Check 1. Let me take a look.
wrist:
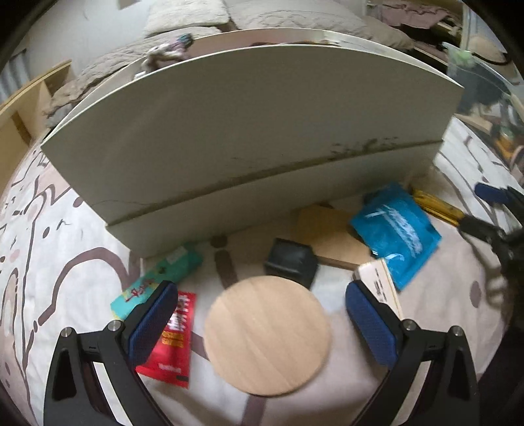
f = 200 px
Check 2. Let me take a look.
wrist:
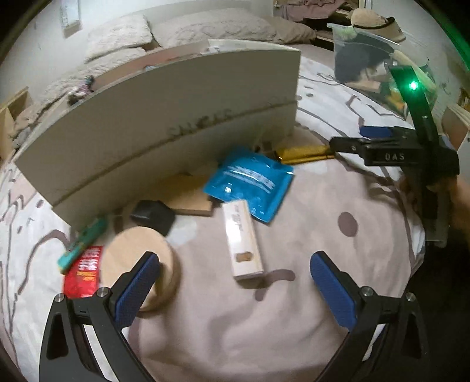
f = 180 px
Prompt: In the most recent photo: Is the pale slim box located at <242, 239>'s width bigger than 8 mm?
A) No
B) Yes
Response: B

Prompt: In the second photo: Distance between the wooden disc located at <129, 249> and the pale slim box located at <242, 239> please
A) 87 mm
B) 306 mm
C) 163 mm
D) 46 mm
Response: A

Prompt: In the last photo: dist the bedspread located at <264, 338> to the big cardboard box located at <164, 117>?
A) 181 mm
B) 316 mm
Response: A

